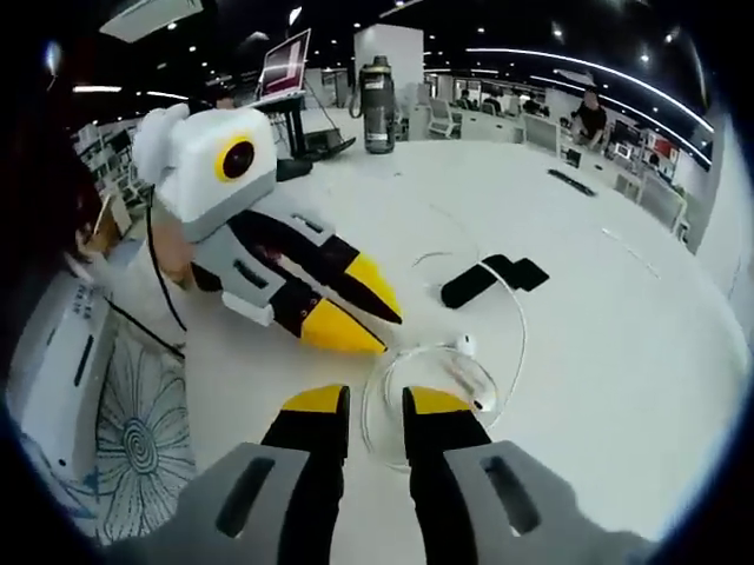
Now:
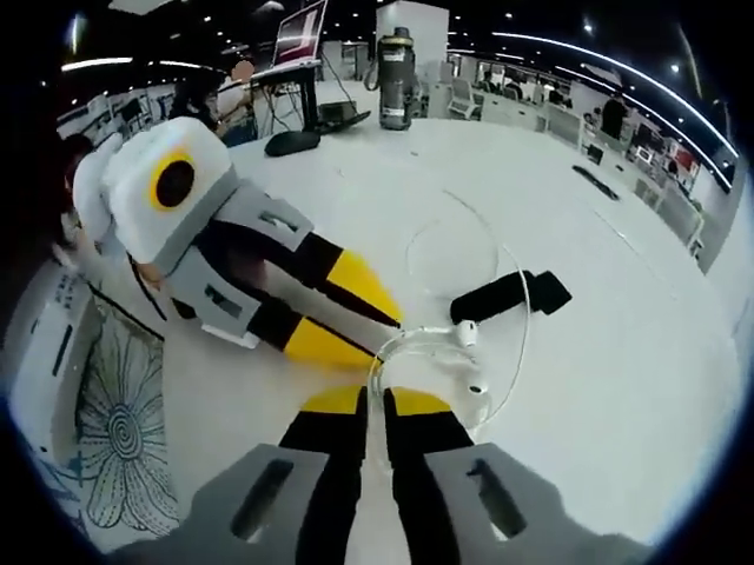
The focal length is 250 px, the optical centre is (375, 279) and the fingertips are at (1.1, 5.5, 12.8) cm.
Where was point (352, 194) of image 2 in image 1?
[348, 212]
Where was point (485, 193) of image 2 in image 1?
[467, 203]
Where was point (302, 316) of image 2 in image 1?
[322, 297]
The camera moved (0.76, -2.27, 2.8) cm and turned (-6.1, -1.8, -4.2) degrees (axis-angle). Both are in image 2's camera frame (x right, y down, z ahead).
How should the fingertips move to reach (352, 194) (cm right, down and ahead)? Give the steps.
Match in image 1: (348, 212)
Lens distortion: too large to triangulate
Estimated depth: about 26.1 cm
Right of the camera: about -2.4 cm
Down from the camera: about -9.3 cm
From the fingertips = (right, down, depth) - fingertips = (-2.4, -9.3, 26.1) - (1.1, 5.5, 12.8) = (-3.5, -14.8, 13.3) cm
Would the fingertips close on that exact spot? no
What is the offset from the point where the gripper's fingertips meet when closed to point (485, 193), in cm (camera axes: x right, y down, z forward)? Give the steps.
Match in image 1: (467, 203)
Lens distortion: too large to triangulate
Estimated depth: about 27.8 cm
Right of the camera: about 13.9 cm
Down from the camera: about -10.9 cm
From the fingertips = (right, down, depth) - fingertips = (13.9, -10.9, 27.8) - (1.1, 5.5, 12.8) = (12.8, -16.4, 15.0) cm
Would the fingertips close on that exact spot? no
